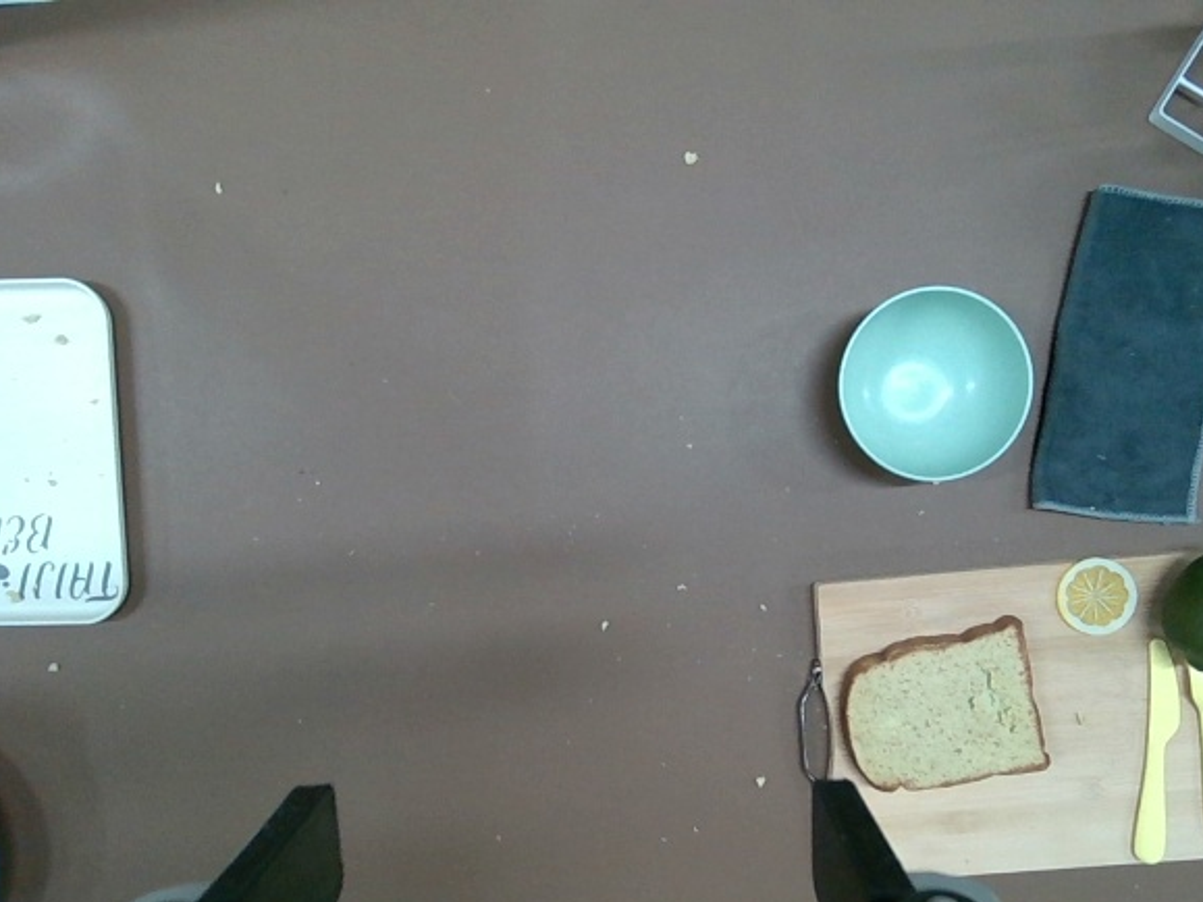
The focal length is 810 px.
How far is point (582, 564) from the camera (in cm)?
62.0
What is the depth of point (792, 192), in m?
0.597
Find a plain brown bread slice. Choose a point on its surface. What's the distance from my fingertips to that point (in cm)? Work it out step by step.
Where the fingertips would meet: pixel (577, 794), depth ≈ 16.4 cm
Plain brown bread slice: pixel (942, 711), depth ≈ 60.7 cm
Forward = object depth - fingertip depth = 60.7 - 16.4 = 44.3 cm
Right of the fingertips ≈ 24.7 cm
Down from the fingertips ≈ 10.0 cm
Total distance = √(forward² + right² + down²) = √(44.3² + 24.7² + 10.0²) = 51.7 cm
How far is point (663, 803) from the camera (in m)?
0.632
